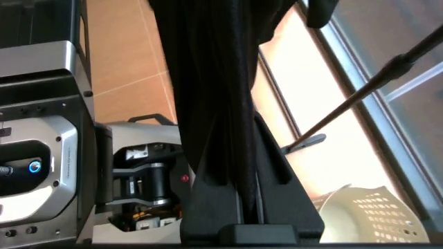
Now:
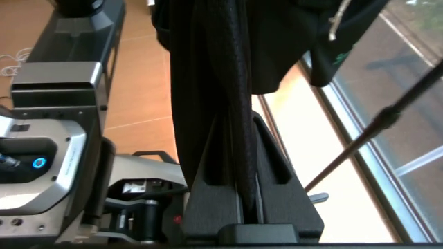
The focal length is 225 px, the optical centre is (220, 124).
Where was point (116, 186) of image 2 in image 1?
[119, 154]
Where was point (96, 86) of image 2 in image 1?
[74, 72]
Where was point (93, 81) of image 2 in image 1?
[68, 67]
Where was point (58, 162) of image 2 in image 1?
[56, 166]
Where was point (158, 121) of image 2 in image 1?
[147, 81]
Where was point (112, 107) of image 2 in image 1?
[94, 73]
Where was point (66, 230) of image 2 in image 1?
[82, 229]
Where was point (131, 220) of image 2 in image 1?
[139, 182]
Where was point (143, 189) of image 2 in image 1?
[146, 154]
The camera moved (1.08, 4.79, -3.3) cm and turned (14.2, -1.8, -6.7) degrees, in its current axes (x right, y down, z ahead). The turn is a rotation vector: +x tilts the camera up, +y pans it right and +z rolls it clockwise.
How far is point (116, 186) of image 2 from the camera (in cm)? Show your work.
Same point in image 1: (119, 154)
Lens distortion: small
Without the rotation = (119, 154) rotated by (-14.2, 1.8, 6.7) degrees = (115, 200)
Disparity in y = 200 - 186 = 14 px
Pixels from centre = 200 - 124 = 76 px
Depth = (focal length * move down - pixels from centre * move ahead) / disparity = (225 * 4.79 - 76 * (-3.3)) / 14 = (1077.75 - (-250.8)) / 14 = 1328.55 / 14 = 94.9 cm
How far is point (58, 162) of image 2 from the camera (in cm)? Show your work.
Same point in image 1: (56, 166)
Lens distortion: small
Without the rotation = (56, 166) rotated by (-14.2, 1.8, 6.7) degrees = (49, 205)
Disparity in y = 205 - 162 = 43 px
Pixels from centre = 205 - 124 = 81 px
Depth = (focal length * move down - pixels from centre * move ahead) / disparity = (225 * 4.79 - 81 * (-3.3)) / 43 = (1077.75 - (-267.3)) / 43 = 1345.05 / 43 = 31.3 cm
